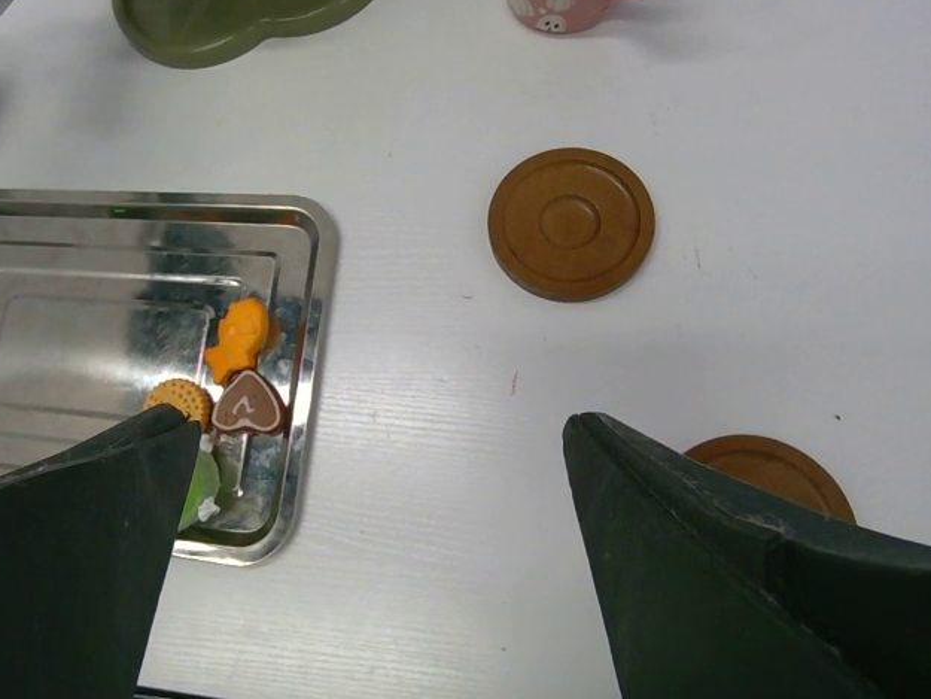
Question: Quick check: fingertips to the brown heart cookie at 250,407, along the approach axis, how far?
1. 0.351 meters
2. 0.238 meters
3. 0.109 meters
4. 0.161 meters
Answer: 4. 0.161 meters

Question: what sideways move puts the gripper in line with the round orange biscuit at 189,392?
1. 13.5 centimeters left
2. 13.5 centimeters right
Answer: 1. 13.5 centimeters left

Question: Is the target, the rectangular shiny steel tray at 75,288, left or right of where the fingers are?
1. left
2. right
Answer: 1. left

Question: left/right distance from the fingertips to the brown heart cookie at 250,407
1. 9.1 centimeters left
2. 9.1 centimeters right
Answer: 1. 9.1 centimeters left

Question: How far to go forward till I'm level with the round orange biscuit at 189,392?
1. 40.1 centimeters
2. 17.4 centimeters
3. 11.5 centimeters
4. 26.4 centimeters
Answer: 2. 17.4 centimeters

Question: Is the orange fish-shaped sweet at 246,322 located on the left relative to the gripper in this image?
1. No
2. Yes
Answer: 2. Yes

